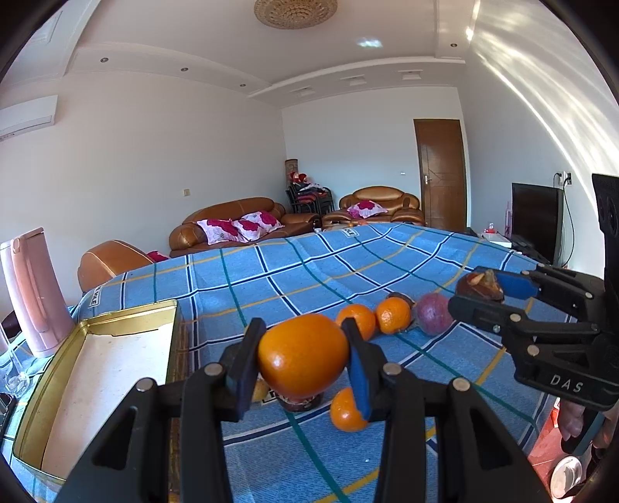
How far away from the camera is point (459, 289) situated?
0.435 ft

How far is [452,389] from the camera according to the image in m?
0.060

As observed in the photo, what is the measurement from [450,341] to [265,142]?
4467 millimetres

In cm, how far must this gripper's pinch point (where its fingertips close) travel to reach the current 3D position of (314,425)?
10.4

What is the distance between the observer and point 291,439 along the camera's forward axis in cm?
15.1

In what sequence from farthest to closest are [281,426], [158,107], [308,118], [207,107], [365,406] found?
[308,118]
[207,107]
[158,107]
[281,426]
[365,406]

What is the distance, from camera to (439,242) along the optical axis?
452 mm

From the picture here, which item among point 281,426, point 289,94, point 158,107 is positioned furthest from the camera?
point 289,94

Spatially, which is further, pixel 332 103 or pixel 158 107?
pixel 332 103

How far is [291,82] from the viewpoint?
3.064 metres

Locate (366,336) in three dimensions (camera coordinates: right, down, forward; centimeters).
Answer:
(7.2, 8.1, 25.0)

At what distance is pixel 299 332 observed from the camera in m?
0.091

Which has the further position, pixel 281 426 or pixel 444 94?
pixel 444 94

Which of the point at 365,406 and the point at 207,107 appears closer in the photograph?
the point at 365,406

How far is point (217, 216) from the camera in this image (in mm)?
2812

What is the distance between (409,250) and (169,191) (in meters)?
2.809

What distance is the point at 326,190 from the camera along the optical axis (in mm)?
4205

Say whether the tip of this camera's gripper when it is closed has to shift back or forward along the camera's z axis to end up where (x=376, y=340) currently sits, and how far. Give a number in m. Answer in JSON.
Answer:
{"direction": "forward", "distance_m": 0.131}

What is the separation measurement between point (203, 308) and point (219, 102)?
3752mm

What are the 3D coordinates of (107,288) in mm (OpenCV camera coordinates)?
(-417, 50, 376)

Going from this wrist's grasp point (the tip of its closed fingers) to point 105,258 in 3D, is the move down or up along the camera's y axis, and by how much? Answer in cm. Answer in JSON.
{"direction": "up", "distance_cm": 7.2}

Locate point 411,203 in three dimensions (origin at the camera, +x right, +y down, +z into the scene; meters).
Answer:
(1.767, -0.999, 3.473)

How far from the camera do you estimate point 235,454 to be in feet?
0.443

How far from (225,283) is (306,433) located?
1.104ft

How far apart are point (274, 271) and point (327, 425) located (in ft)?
1.110

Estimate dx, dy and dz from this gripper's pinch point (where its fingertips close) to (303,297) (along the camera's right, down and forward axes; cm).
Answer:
(0.1, 1.9, 26.0)

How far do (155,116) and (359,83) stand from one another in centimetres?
330.4
